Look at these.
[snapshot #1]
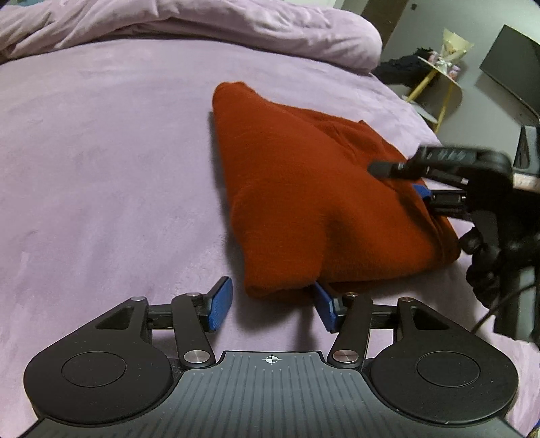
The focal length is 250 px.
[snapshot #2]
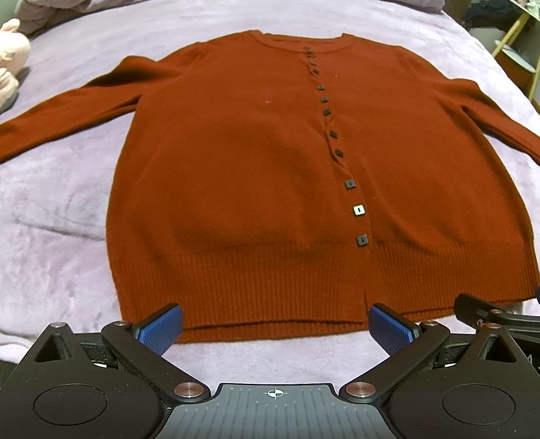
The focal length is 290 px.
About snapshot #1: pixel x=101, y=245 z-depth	149 millimetres
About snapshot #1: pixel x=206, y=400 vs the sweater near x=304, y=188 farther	the sweater near x=304, y=188
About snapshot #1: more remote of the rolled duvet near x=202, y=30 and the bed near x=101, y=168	the rolled duvet
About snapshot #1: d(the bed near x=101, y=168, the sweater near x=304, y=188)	186 millimetres
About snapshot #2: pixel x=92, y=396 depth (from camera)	49 millimetres
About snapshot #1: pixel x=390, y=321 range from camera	90 millimetres
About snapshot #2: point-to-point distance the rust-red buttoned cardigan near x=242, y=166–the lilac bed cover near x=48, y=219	219 millimetres
